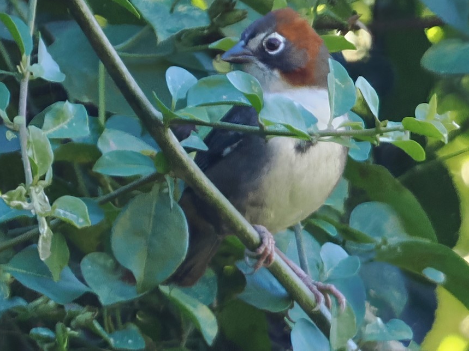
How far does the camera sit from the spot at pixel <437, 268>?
about 56.1 cm
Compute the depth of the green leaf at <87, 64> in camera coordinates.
about 55.0 cm
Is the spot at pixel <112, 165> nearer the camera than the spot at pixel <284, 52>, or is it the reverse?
the spot at pixel <112, 165>
